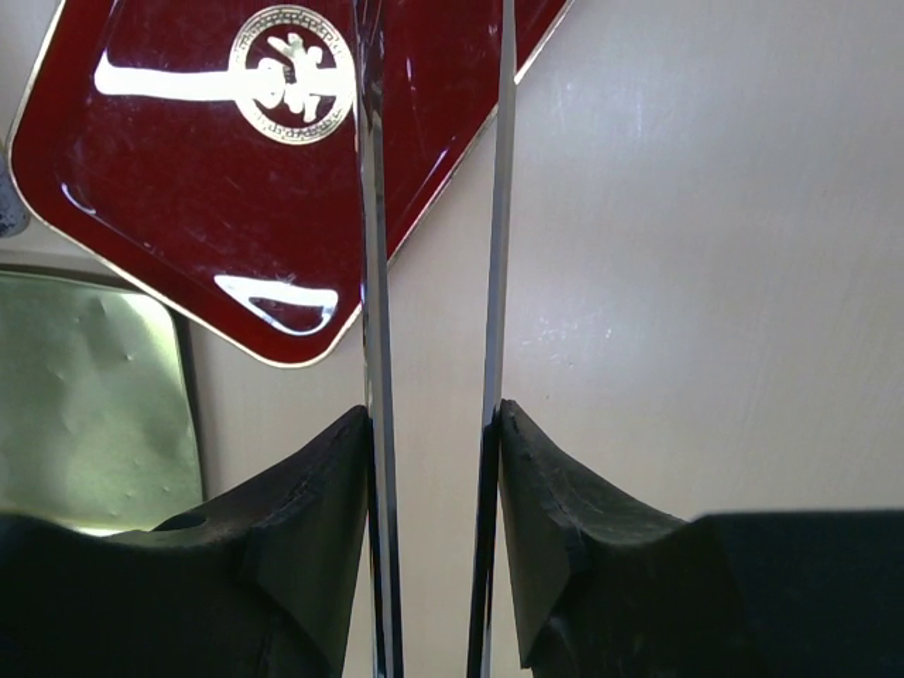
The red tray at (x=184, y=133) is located 19.7 cm from the end effector's fingertips.
